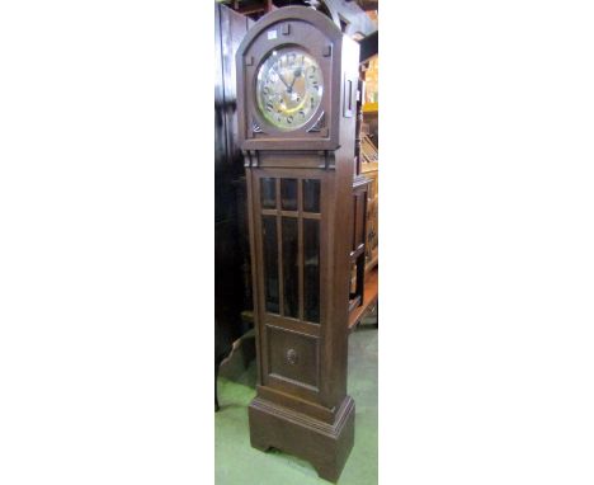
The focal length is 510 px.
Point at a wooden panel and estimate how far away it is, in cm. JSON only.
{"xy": [292, 357], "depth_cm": 211.0}
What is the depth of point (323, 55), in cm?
170.8
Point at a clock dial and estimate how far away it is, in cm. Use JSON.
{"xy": [288, 89], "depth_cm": 180.5}
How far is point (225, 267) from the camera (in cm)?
248.6
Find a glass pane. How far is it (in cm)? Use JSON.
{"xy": [311, 269], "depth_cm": 196.7}
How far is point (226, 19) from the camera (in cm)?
227.5
